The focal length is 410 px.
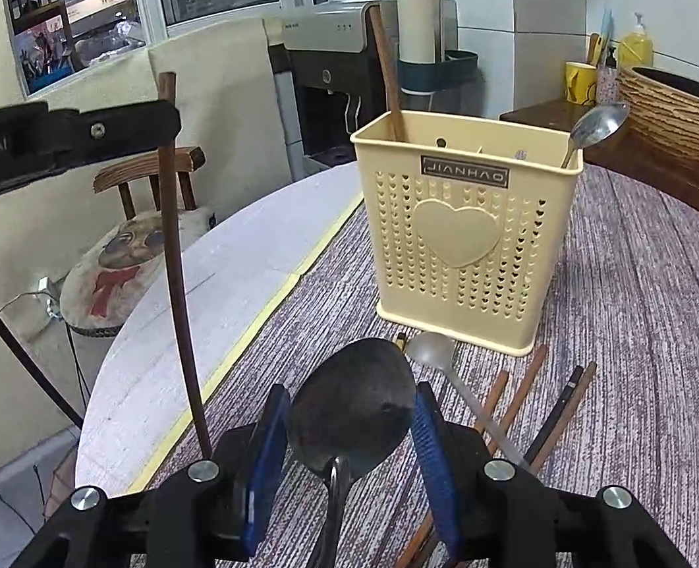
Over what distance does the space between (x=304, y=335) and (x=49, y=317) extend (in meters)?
0.88

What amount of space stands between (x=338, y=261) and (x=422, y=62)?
1.701 feet

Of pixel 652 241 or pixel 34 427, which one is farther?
pixel 34 427

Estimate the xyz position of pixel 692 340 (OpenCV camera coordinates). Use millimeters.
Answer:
(301, 48, 260)

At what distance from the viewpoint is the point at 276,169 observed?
3.511ft

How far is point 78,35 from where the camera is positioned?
0.70m

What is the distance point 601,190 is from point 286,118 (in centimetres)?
81.2

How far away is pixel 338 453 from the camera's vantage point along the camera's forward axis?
11.2cm

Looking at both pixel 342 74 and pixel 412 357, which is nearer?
pixel 412 357

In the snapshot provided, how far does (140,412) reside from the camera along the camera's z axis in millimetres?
278

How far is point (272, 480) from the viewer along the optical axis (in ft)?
0.27

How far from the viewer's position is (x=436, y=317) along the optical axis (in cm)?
30.7

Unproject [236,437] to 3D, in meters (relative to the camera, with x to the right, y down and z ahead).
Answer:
(-0.026, 0.036, 0.087)

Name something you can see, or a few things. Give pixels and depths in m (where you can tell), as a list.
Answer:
- cream utensil holder [472, 234]: 0.242 m
- large metal spoon [349, 413]: 0.113 m
- clear plastic spoon [434, 350]

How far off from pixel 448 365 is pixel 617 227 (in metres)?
0.30

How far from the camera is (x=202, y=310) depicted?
14.40 inches

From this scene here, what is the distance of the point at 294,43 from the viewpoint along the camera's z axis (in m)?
0.84

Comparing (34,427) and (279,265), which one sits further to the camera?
(34,427)
